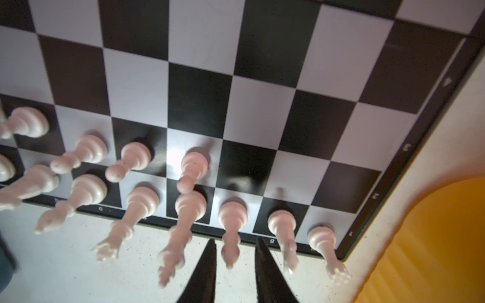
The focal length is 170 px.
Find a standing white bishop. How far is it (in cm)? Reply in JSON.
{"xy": [232, 223], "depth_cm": 10.2}
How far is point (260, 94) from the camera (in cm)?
8.6
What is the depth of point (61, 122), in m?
0.097
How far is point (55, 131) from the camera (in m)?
0.100
